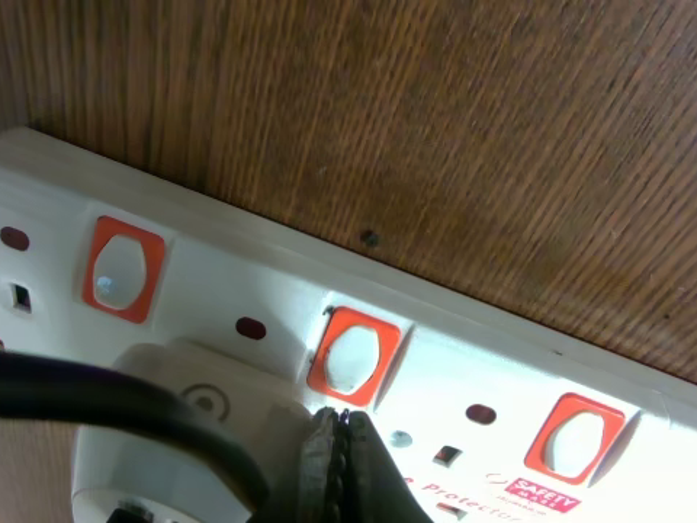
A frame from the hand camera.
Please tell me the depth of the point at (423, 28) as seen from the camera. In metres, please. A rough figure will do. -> 0.09 m
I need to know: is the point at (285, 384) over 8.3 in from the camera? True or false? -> False
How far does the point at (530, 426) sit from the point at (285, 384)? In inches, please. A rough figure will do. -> 2 in
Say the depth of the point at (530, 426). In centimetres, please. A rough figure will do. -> 11 cm
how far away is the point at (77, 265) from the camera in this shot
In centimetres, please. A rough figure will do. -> 10 cm
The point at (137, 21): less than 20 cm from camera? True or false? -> True
